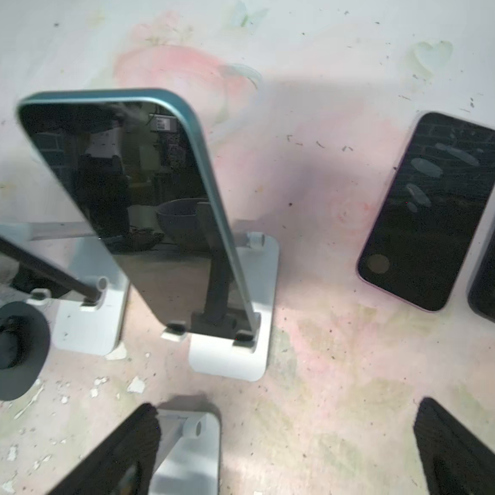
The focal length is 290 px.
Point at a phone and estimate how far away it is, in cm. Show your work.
Location: (447, 170)
Endpoints: (396, 295), (466, 121)
Apparent span = sqrt((466 - 396)**2 + (295 - 121)**2) = 188 px
Real span ~ 14.7 cm
Distance from the camera = focal length * real span / apparent span = 290 * 14.7 / 188 = 22.7 cm
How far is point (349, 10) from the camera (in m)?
0.293
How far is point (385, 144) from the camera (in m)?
0.257
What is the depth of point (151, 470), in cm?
8.7
